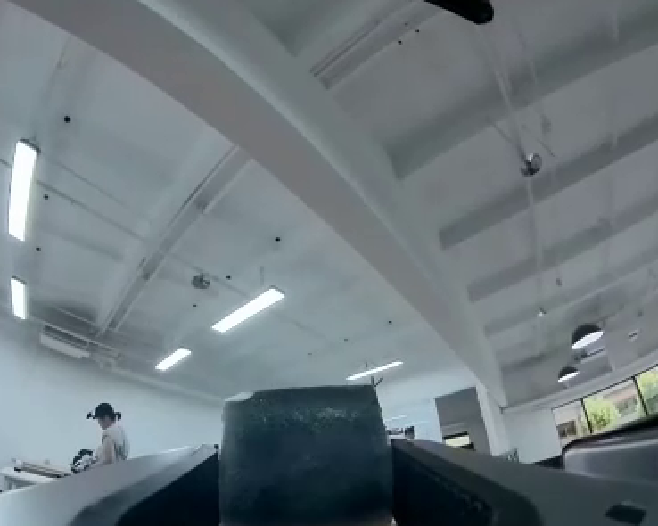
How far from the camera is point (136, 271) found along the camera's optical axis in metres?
3.098

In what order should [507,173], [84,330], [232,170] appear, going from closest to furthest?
[232,170], [507,173], [84,330]

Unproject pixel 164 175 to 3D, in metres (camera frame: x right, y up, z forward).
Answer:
(-1.559, 0.908, 2.366)

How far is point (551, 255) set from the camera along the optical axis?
3.957m

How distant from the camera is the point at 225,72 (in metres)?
0.812

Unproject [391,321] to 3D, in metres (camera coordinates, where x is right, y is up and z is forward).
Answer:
(1.232, -1.123, 5.136)

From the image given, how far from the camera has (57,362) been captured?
10.942ft

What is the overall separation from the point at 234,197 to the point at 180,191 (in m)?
0.554

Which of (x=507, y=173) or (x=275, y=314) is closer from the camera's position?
(x=507, y=173)

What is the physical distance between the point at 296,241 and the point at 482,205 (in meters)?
2.446

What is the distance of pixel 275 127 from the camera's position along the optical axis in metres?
0.985

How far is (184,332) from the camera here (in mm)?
4636

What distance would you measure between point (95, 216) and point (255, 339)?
11.887 feet

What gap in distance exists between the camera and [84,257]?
2.838 meters

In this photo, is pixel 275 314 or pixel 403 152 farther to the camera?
pixel 275 314

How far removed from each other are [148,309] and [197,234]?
2063mm

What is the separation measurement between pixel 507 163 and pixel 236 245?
3.396 meters

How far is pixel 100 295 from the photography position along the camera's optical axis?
3.421 metres

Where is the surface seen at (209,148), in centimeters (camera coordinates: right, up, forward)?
(-104.1, 106.0, 227.2)

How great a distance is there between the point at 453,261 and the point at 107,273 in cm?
507.6

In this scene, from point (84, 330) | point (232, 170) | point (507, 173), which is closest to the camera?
point (232, 170)

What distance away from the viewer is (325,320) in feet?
15.981

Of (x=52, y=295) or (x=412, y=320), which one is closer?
(x=52, y=295)
